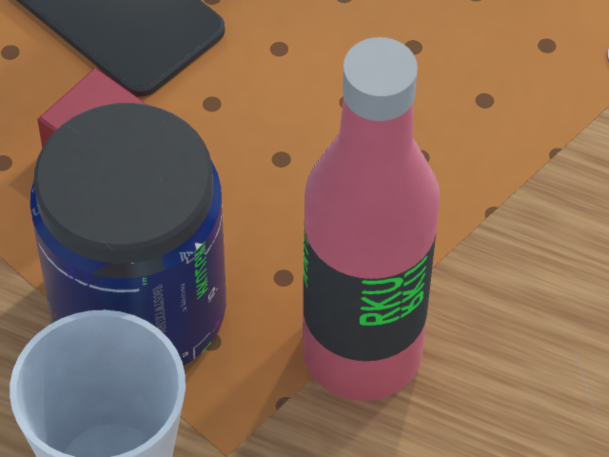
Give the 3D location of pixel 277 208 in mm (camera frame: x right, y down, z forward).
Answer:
(-14, -10, 1086)

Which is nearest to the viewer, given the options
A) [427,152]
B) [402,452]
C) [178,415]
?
[178,415]

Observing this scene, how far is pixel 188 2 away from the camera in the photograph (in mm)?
1149

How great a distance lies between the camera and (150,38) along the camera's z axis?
1136 mm

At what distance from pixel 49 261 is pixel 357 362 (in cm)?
15.3

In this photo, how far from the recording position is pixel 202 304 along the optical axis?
3.270ft

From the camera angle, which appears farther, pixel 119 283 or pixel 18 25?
pixel 18 25

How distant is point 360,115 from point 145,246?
0.439ft

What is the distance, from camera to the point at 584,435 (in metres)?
1.016

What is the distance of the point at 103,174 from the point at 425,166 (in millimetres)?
151

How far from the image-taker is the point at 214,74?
1.133m

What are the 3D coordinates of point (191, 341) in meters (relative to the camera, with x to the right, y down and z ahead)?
(-0.055, 0.055, 1.015)

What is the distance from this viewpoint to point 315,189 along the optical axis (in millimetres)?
913

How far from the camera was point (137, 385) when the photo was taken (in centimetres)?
98.4

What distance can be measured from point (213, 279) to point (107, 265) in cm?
6.8

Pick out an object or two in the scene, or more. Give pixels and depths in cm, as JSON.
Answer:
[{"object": "bottle", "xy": [369, 233], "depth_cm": 90.3}]

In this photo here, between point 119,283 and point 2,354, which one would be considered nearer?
point 119,283

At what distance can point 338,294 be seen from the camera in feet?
3.107
